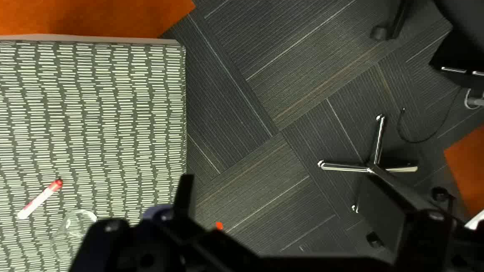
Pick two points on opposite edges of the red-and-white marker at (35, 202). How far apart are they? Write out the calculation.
Real span ≈ 13.0 cm
Edges: (18, 218), (61, 180)
Span in the image = √((61 - 18)² + (218 - 180)²) = 57 px
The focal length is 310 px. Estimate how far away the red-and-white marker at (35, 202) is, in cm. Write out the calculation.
Distance = focal length × real span / span in the image = 310 × 13.0 / 57 = 70.7 cm
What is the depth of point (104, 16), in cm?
115.8
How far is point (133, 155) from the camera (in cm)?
69.2
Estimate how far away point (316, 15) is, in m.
1.28
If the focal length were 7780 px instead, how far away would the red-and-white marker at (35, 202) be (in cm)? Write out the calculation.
Distance = focal length × real span / span in the image = 7780 × 13.0 / 57 = 1774.4 cm
